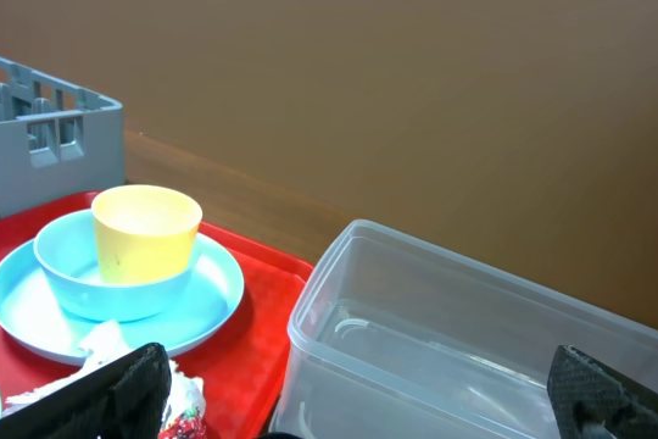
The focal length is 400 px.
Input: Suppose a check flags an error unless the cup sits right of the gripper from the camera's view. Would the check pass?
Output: no
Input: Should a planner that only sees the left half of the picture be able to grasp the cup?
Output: yes
